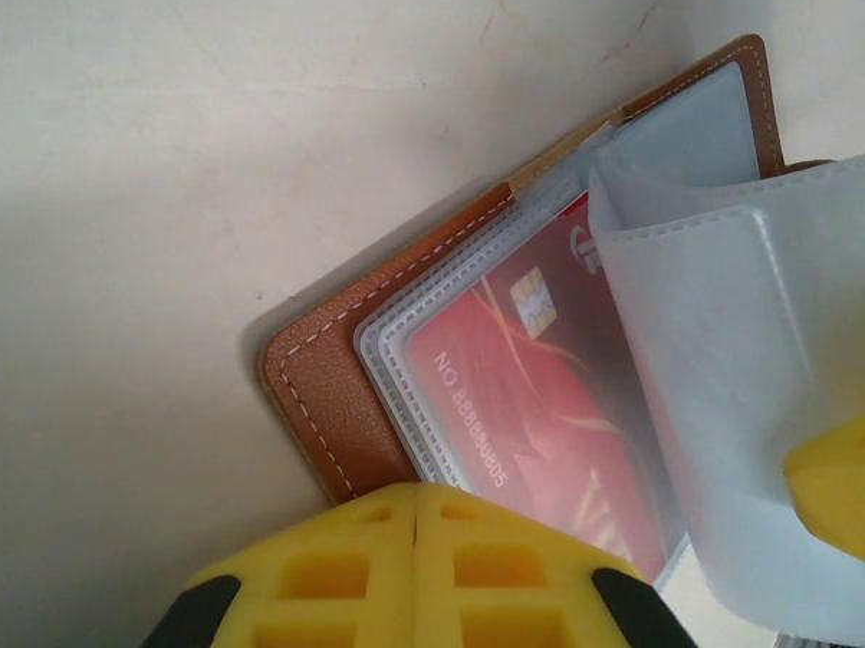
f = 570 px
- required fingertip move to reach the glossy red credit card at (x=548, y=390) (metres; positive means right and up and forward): 0.026, 0.010, 0.022
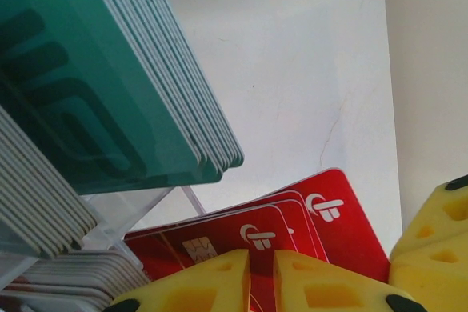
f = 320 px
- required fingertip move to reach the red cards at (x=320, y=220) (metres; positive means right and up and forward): 0.016, 0.015, 0.002
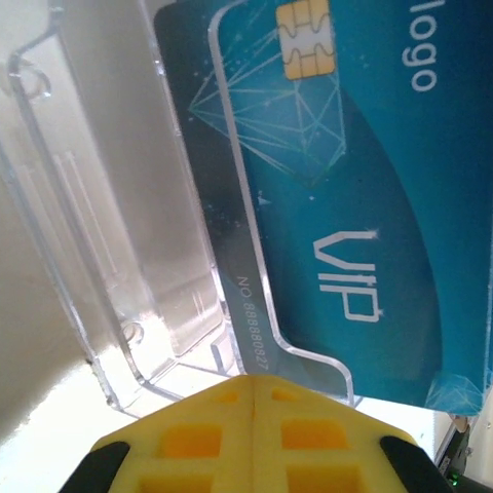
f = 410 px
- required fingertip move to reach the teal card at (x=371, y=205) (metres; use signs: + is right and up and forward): 0.020, 0.048, -0.002
